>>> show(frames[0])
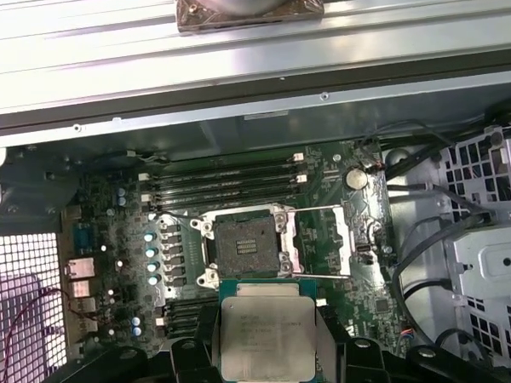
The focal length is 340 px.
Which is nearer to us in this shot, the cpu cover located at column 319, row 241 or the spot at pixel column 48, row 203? spot at pixel column 48, row 203
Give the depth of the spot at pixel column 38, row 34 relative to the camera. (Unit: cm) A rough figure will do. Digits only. 36
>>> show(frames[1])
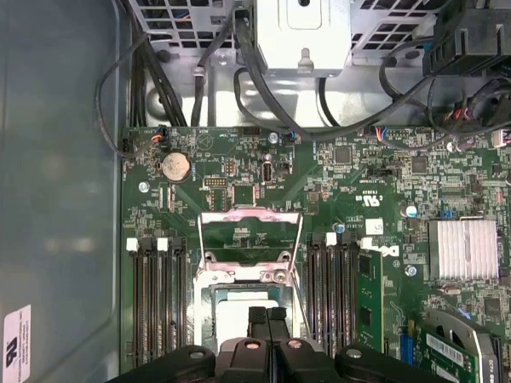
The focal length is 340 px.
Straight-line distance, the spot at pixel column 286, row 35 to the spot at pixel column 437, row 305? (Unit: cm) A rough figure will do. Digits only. 22
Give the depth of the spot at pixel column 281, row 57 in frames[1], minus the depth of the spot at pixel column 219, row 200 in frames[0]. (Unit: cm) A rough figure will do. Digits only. -16
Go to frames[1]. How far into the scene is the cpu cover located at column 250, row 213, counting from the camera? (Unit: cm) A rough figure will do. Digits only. 24
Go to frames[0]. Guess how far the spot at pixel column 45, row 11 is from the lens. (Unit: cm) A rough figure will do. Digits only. 36
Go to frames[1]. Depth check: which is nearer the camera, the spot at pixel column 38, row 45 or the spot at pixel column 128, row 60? spot at pixel column 38, row 45
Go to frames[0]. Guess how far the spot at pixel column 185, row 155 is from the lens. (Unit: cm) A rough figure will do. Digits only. 33
